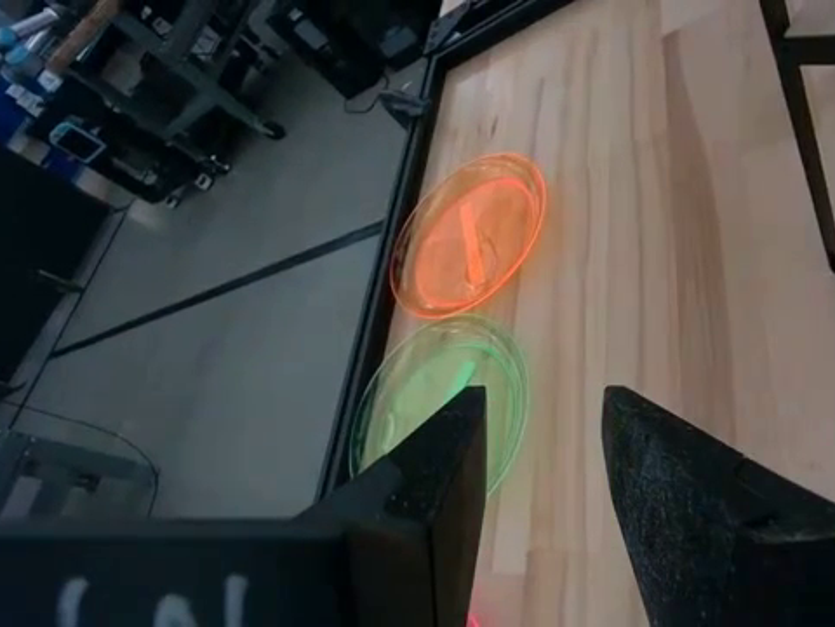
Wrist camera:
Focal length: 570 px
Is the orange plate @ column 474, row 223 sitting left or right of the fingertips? left
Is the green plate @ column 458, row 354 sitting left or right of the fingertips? left
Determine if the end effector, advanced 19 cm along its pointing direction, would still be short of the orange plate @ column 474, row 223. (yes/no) yes
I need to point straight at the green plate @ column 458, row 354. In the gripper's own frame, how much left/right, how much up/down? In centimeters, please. 4.5 cm left / 11.2 cm down
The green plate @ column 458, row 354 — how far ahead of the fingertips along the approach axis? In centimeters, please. 28.8 cm
